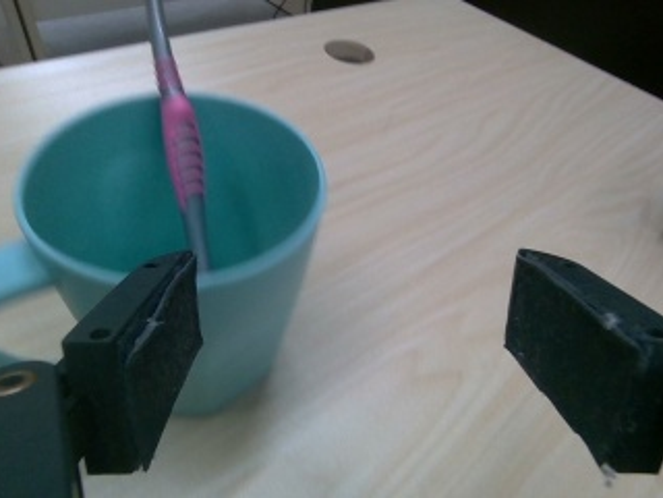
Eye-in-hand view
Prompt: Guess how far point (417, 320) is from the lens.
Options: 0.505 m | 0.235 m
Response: 0.235 m

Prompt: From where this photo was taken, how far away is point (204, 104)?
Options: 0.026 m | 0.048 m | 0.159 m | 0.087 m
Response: 0.159 m

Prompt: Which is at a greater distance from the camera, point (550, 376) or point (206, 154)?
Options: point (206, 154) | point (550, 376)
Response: point (206, 154)

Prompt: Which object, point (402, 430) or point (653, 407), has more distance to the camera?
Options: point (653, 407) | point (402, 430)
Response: point (402, 430)

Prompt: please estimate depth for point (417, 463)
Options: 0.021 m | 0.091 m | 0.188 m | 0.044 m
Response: 0.188 m

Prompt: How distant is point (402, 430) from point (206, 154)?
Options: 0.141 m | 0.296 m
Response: 0.141 m

